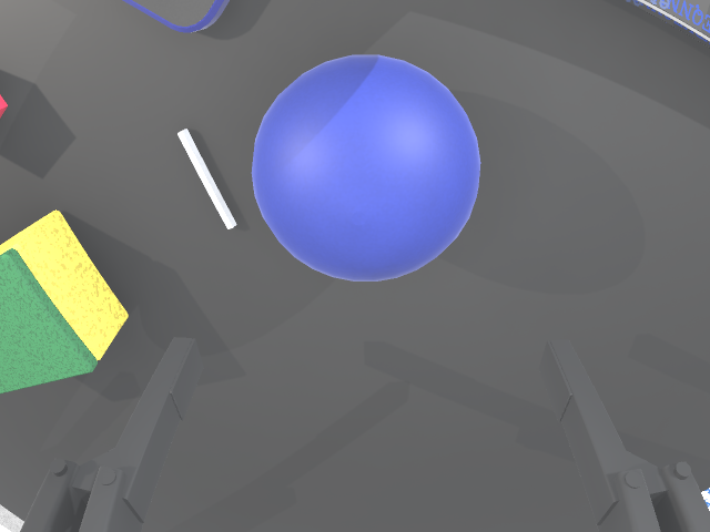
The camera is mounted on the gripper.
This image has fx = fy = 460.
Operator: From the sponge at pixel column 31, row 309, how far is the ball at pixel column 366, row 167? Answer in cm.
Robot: About 14cm
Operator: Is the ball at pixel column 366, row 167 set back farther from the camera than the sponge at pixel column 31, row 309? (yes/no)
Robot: No
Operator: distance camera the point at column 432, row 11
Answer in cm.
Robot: About 12cm
